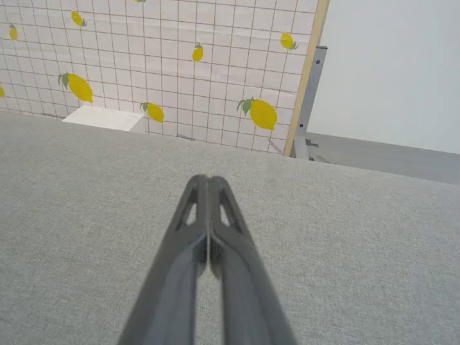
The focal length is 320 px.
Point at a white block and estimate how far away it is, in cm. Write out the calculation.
Location: (129, 119)
Endpoints: (71, 113), (144, 124)
Size in pixels = √((144 − 71)² + (124 − 113)²) = 74 px
Actual size ≈ 24.3 cm
Depth = focal length × actual size / size in pixels = 320 × 24.3 / 74 = 105.1 cm
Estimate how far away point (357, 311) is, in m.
0.24
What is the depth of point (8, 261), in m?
0.26
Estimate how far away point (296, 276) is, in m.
0.26
